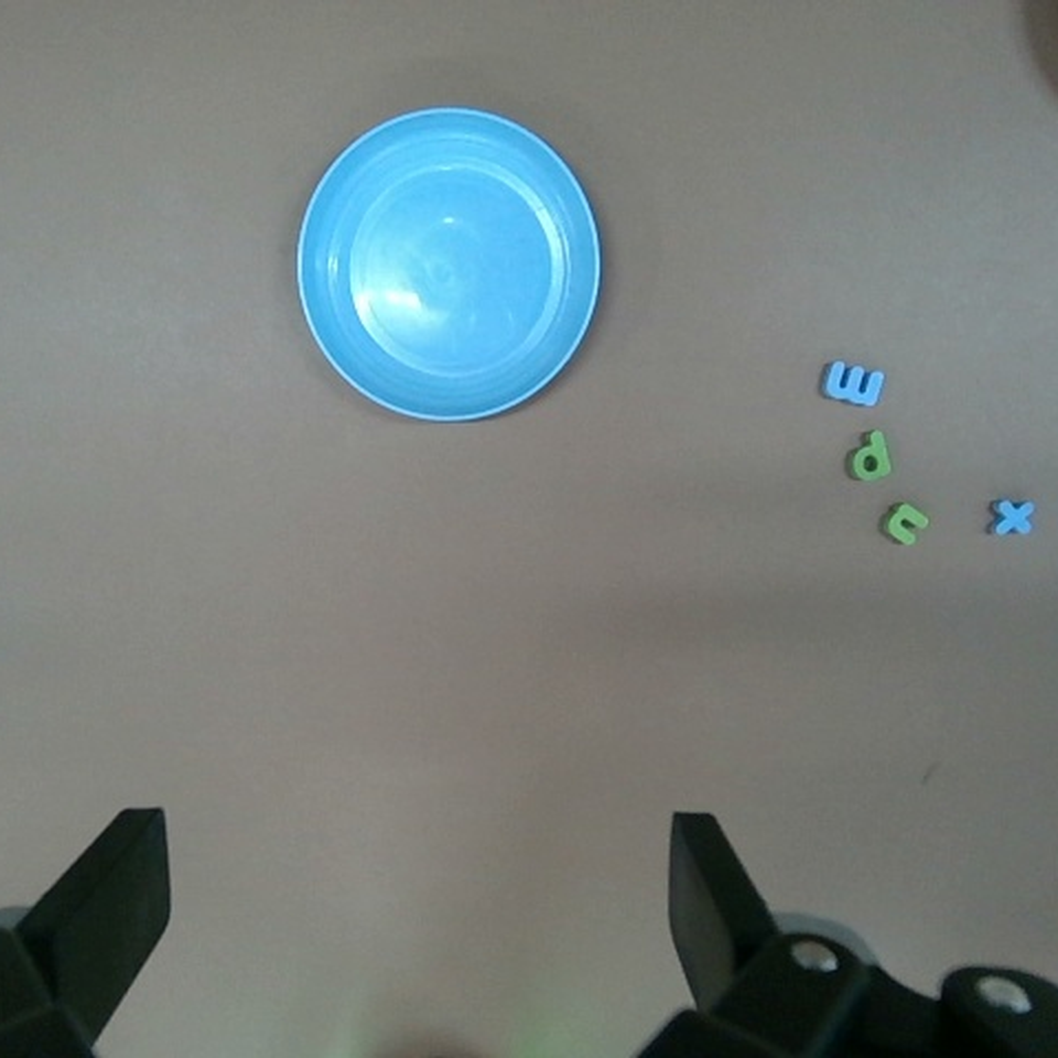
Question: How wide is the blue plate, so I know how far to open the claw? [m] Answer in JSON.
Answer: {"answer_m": 0.198}

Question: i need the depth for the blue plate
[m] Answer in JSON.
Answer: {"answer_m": 0.576}

